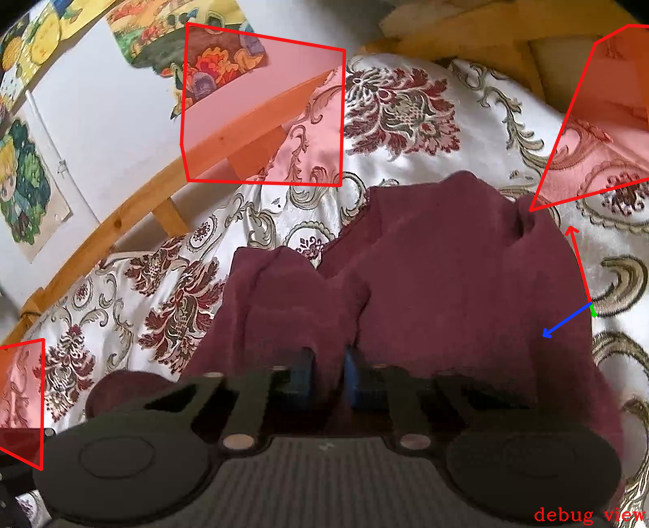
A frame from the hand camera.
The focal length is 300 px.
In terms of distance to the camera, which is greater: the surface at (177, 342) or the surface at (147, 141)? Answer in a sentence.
It's the surface at (147, 141).
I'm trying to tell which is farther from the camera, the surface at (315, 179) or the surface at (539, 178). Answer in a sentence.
The farther one is the surface at (315, 179).
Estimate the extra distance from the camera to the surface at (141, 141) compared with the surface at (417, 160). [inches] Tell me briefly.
Estimated 9.0 in.
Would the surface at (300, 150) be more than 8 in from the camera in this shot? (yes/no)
yes
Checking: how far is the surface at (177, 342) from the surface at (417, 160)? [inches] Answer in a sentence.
It's about 13.7 in.
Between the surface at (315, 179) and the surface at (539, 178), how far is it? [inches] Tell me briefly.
approx 9.6 in
